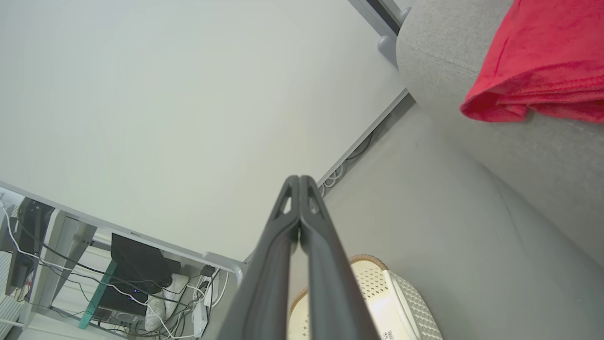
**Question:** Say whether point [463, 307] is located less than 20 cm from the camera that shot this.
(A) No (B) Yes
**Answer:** A

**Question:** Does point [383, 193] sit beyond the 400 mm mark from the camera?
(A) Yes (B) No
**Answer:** A

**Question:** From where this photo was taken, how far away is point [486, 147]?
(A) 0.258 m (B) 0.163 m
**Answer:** A

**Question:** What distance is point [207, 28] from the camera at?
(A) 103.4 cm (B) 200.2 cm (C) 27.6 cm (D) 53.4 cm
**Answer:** D

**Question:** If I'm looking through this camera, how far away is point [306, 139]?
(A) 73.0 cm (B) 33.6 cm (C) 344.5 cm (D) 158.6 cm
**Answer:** A

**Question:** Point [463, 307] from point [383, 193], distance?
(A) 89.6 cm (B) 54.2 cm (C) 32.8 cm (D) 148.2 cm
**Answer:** C

